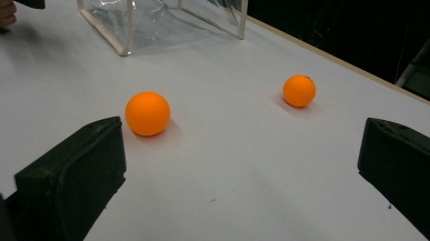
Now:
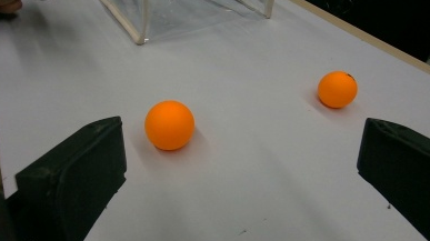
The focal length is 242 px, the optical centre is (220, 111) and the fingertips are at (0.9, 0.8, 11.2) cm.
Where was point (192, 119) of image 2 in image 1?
[168, 108]
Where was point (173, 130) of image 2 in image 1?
[150, 115]
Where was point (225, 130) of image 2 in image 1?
[198, 122]
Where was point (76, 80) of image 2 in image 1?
[64, 83]
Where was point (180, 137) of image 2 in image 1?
[157, 124]
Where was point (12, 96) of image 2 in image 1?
[4, 94]
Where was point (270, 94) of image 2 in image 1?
[240, 96]
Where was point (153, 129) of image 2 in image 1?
[133, 115]
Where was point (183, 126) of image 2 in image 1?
[160, 114]
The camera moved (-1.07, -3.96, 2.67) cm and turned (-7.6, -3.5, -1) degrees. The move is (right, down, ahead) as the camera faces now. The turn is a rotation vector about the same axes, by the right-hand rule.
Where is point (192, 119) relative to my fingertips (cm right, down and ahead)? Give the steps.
Match in image 1: (168, 108)
Lens distortion: small
Without the rotation = (168, 108) rotated by (7.6, 3.5, 1) degrees = (183, 75)
Shift in y = 75 - 119 = -44 px
Pixels from centre = 75 - 111 = -36 px
Depth = (focal length * move down - pixels from centre * move ahead) / shift = (242 * (-3.96) - (-36) * 2.67) / (-44) = (-958.32 - (-96.12)) / (-44) = -862.2 / (-44) = 19.6 cm
Right of the camera = (x - centre x) * depth / focal length = (192 - 220) * 19.6 / 242 = -2.3 cm
Down from the camera = (y - centre y) * depth / focal length = (119 - 111) * 19.6 / 242 = 0.6 cm
From the fingertips = (right, down, depth) - fingertips = (-2.3, 0.6, 19.6) - (0.9, 0.8, 11.2) = (-3.2, -0.2, 8.4) cm
Between the fingers? no
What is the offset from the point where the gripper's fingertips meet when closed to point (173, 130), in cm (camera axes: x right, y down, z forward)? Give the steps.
Match in image 1: (150, 115)
Lens distortion: small
Without the rotation = (150, 115) rotated by (7.6, 3.5, 1) degrees = (166, 82)
Shift in y = 82 - 130 = -48 px
Pixels from centre = 82 - 111 = -29 px
Depth = (focal length * move down - pixels from centre * move ahead) / shift = (242 * (-3.96) - (-29) * 2.67) / (-48) = (-958.32 - (-77.43)) / (-48) = -880.89 / (-48) = 18.4 cm
Right of the camera = (x - centre x) * depth / focal length = (173 - 220) * 18.4 / 242 = -3.6 cm
Down from the camera = (y - centre y) * depth / focal length = (130 - 111) * 18.4 / 242 = 1.4 cm
From the fingertips = (right, down, depth) - fingertips = (-3.6, 1.4, 18.4) - (0.9, 0.8, 11.2) = (-4.5, 0.6, 7.2) cm
Between the fingers? no
